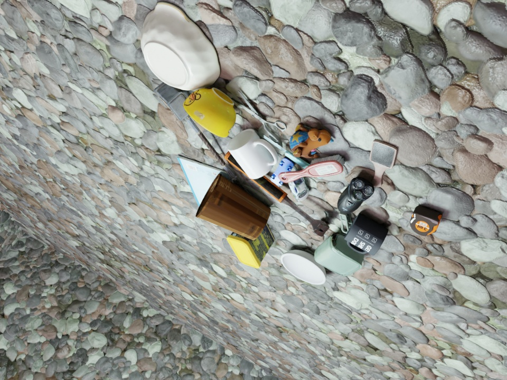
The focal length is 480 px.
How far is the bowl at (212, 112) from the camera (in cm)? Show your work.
Edges: (188, 95), (233, 126)
True size ~ 11.6 cm
Size in pixels = sqrt((233 - 188)**2 + (126 - 95)**2) = 55 px
Depth = focal length * true size / size in pixels = 480 * 11.6 / 55 = 101.2 cm
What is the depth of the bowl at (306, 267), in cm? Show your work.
Edges: (280, 256), (325, 280)
True size ~ 15.2 cm
Size in pixels = sqrt((325 - 280)**2 + (280 - 256)**2) = 51 px
Depth = focal length * true size / size in pixels = 480 * 15.2 / 51 = 143.1 cm
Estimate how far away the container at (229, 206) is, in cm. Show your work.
Edges: (206, 193), (264, 227)
True size ~ 18.3 cm
Size in pixels = sqrt((264 - 206)**2 + (227 - 193)**2) = 67 px
Depth = focal length * true size / size in pixels = 480 * 18.3 / 67 = 131.1 cm
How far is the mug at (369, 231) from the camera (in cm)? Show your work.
Edges: (350, 226), (382, 243)
True size ~ 8.6 cm
Size in pixels = sqrt((382 - 350)**2 + (243 - 226)**2) = 36 px
Depth = focal length * true size / size in pixels = 480 * 8.6 / 36 = 114.7 cm
